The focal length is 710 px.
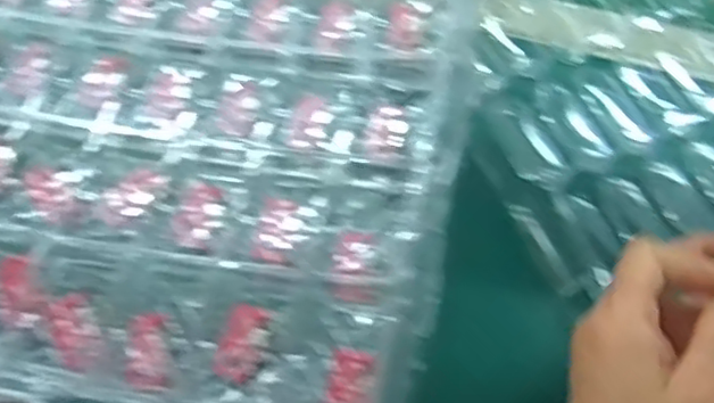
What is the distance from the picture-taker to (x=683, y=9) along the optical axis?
1.527 ft

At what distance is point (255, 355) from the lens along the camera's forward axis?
35.4 cm

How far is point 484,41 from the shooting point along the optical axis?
438 millimetres

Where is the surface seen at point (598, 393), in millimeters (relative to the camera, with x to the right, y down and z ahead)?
(93, 73, 272)

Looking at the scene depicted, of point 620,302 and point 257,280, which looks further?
point 257,280

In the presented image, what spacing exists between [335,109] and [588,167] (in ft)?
0.506

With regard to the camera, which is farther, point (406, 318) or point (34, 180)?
point (34, 180)

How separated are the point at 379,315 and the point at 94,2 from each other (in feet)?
0.915

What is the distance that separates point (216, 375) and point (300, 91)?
0.168m

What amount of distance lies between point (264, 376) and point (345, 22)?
21.5cm

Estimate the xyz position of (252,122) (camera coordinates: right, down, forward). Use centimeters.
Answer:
(-6.1, -4.7, 42.6)

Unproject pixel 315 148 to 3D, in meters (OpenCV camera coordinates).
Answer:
(-0.023, -0.030, 0.404)

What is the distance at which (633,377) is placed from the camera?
0.268 meters

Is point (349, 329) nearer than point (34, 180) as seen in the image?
Yes

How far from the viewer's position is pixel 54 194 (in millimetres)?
413

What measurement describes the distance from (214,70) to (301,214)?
120 millimetres

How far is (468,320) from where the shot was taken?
1.246 ft

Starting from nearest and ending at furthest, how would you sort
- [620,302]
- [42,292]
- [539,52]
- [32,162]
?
[620,302] → [42,292] → [32,162] → [539,52]

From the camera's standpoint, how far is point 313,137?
41.1 centimetres

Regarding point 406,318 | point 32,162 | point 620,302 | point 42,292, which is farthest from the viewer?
point 32,162

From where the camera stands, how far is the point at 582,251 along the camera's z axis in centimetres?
39.1

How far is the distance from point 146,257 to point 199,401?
0.267 ft

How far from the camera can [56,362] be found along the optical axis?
362mm
